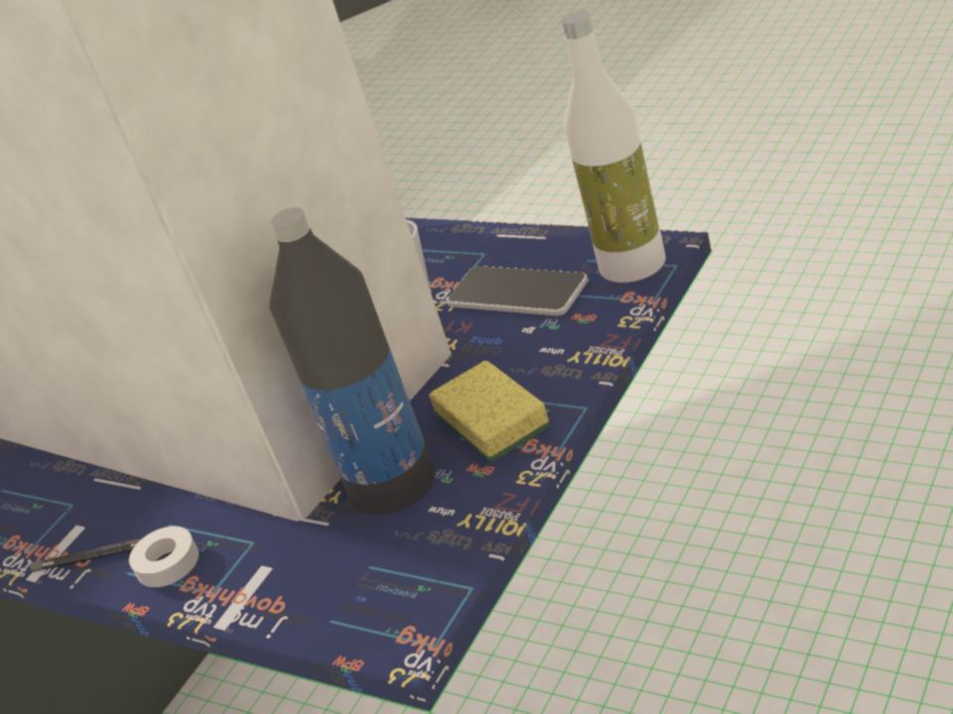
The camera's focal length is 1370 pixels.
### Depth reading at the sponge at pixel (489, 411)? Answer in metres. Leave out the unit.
1.35

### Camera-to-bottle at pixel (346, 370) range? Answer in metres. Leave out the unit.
1.22

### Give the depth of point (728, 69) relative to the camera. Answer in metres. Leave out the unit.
3.63

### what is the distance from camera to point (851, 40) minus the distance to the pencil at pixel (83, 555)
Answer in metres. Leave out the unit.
2.21

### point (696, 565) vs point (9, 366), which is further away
point (696, 565)

